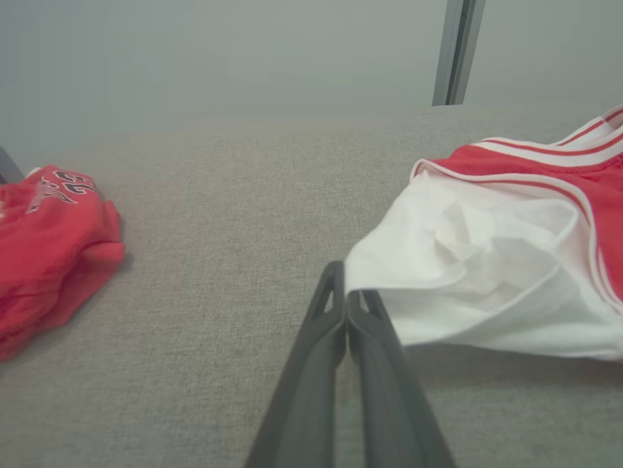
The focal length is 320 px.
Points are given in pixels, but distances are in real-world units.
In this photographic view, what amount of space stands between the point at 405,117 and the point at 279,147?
0.137 metres

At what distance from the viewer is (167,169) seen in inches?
10.95

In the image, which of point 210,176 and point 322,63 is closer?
point 210,176

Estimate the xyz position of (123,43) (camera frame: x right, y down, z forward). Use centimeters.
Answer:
(-33.2, -33.7, 60.7)

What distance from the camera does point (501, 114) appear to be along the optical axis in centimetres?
30.6

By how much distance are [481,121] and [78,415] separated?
1.172 ft

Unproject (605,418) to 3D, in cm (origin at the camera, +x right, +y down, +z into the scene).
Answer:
(11.0, 7.0, 10.0)

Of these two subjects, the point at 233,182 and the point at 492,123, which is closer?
the point at 233,182

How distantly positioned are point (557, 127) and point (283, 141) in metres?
0.255

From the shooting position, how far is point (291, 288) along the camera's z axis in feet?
0.533

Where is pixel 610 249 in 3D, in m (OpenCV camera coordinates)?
(0.151, 0.008, 0.140)

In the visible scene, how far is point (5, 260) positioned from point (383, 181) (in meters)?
0.205

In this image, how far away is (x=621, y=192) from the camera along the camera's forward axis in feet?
0.569

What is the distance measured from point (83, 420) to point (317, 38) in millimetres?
629

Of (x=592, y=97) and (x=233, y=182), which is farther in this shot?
(x=592, y=97)

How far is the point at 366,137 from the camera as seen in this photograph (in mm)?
287

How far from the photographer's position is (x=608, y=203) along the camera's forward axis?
0.165 meters

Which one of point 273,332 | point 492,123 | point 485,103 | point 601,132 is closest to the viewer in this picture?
point 273,332

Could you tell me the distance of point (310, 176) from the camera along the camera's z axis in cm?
23.9

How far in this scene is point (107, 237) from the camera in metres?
0.188

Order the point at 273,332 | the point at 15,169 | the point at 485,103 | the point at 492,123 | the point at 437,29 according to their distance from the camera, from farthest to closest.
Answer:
the point at 15,169 > the point at 485,103 > the point at 437,29 > the point at 492,123 > the point at 273,332

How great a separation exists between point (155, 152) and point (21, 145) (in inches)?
26.03

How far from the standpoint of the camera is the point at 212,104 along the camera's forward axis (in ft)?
2.209
